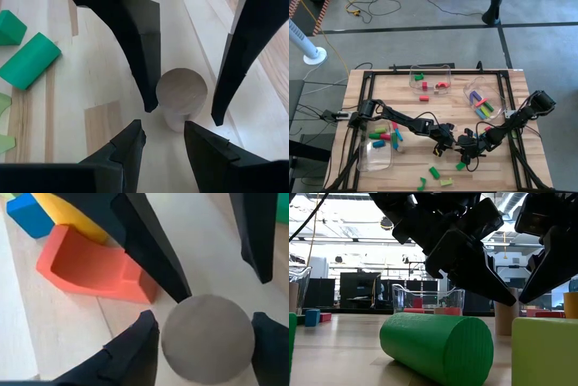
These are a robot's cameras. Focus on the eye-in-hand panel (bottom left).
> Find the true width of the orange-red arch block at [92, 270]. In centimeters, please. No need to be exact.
approximately 3 centimeters
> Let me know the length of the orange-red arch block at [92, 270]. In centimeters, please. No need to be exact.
approximately 7 centimeters
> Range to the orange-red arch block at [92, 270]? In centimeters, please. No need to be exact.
approximately 16 centimeters
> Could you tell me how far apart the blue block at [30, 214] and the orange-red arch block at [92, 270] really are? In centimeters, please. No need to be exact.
approximately 6 centimeters
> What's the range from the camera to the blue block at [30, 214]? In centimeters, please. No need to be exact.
approximately 18 centimeters
